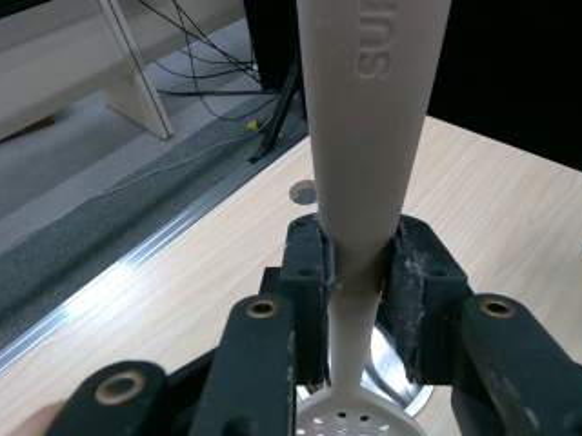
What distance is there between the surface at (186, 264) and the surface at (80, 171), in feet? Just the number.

4.3

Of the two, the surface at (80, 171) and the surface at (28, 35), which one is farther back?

surface at (80, 171)

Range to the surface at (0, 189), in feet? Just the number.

5.2

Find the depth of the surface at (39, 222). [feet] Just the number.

4.7

